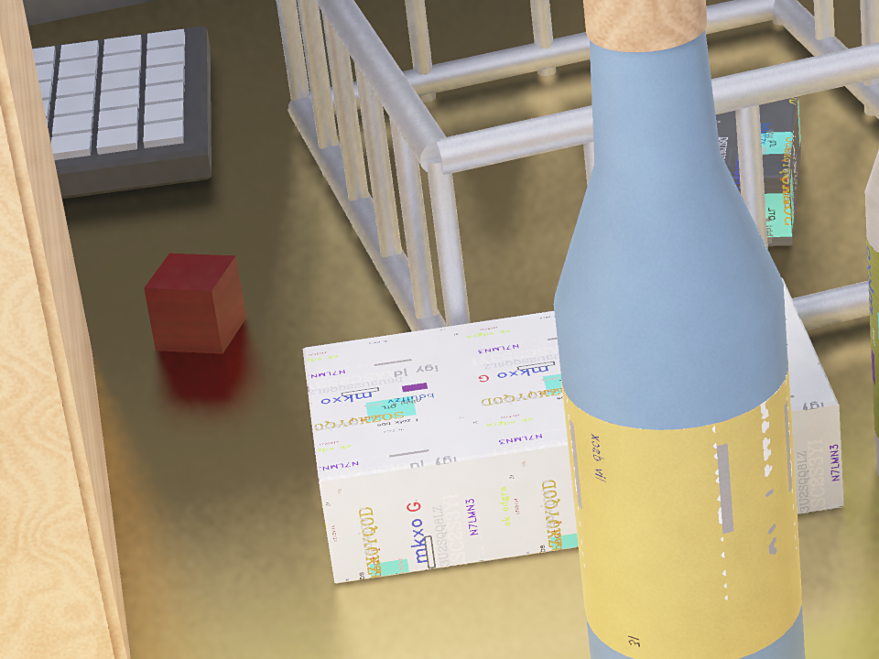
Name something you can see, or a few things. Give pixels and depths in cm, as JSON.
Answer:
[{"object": "cube", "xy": [195, 303], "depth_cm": 100.9}]

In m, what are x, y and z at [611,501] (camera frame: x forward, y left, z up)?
(0.741, -0.045, -0.045)

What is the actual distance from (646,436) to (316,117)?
1.392 ft

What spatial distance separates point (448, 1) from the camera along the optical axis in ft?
4.188

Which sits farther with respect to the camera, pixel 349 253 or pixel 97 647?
pixel 349 253

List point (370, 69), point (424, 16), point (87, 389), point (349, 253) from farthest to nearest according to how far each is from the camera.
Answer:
point (424, 16) > point (349, 253) > point (370, 69) > point (87, 389)

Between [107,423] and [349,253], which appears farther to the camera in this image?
[349,253]

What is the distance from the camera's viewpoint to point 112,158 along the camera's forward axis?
1.138m

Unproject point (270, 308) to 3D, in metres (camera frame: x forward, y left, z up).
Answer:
(1.043, 0.062, 0.008)

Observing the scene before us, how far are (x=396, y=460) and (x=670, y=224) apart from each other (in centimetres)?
18.9

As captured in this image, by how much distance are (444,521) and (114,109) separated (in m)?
0.363

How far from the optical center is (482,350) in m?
0.920

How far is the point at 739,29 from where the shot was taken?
121.4 centimetres

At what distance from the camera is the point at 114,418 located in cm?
98.6

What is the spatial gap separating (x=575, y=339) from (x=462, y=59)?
476 mm

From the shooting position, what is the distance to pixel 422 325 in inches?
39.11

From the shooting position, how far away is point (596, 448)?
736 mm

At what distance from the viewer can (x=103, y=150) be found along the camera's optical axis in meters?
1.143
